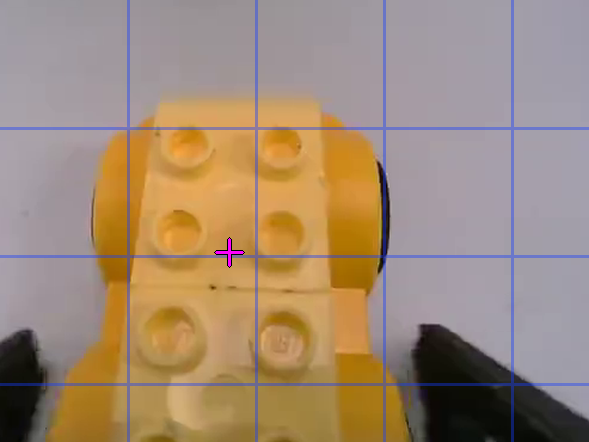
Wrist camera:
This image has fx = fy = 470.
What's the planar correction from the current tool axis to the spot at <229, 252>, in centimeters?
Left by 0.0cm, then up by 3.1cm.
